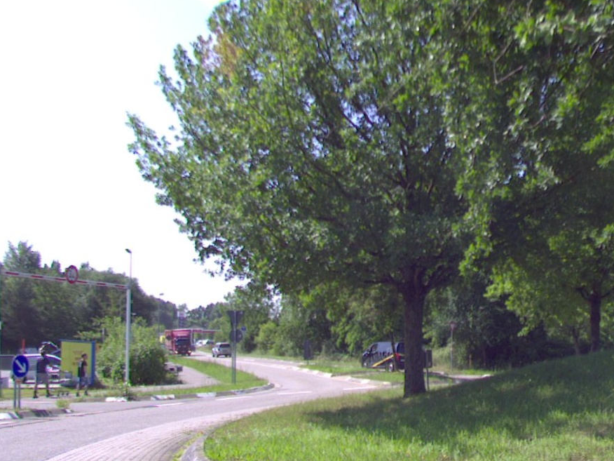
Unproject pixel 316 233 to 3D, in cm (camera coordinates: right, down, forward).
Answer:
(16, 5, 1004)

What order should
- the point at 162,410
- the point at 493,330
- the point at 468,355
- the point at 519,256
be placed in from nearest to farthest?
the point at 519,256
the point at 162,410
the point at 493,330
the point at 468,355

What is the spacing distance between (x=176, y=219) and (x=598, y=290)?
39.9 ft

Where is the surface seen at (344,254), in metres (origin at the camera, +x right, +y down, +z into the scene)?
(0.52, 0.32, 9.43)

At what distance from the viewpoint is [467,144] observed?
18.1ft

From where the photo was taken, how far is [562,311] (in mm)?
21160

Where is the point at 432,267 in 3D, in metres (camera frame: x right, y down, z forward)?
(2.35, 0.66, 12.84)

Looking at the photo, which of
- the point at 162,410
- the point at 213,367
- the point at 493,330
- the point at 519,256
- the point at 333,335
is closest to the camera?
the point at 519,256

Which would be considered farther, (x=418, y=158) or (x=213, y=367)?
(x=213, y=367)

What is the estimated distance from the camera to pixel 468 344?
42.0m

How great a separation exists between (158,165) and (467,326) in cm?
3142

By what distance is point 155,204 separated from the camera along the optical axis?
13.8 m

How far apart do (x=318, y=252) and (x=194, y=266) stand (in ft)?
20.1

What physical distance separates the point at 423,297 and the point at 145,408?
446 inches

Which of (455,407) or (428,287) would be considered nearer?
(455,407)

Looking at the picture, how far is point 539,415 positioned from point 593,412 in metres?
0.73

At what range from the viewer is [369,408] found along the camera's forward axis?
1400cm

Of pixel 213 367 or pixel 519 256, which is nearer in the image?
pixel 519 256

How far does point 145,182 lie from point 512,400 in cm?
781

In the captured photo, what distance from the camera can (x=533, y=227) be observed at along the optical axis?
12382 mm

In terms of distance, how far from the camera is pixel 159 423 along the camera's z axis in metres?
16.2

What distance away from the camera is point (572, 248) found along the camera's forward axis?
15.1m

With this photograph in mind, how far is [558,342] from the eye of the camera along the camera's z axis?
39396 mm
